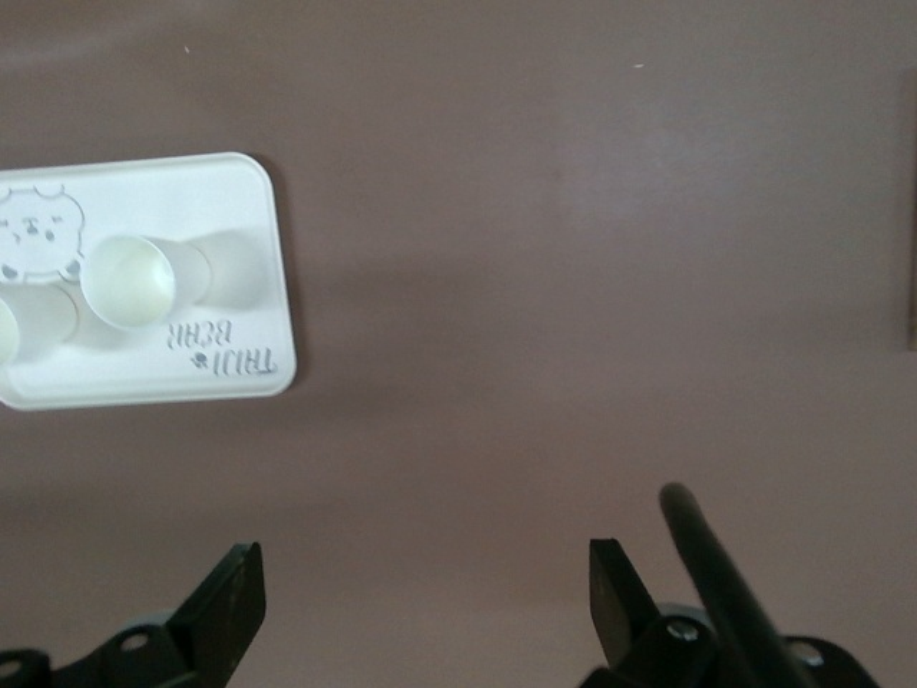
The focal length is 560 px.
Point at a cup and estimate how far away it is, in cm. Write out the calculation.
Pixel: (129, 280)
Edge pixels: (145, 237), (145, 326)
Size in the image = 326 - 237 = 89 px
Physical size ~ 7.3 cm
Distance = focal length * physical size / size in the image = 560 * 7.3 / 89 = 45.9 cm
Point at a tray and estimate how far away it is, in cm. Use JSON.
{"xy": [172, 377], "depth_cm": 53.3}
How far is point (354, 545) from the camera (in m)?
0.565
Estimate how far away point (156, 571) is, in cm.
58.4
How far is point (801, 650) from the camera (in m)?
0.095
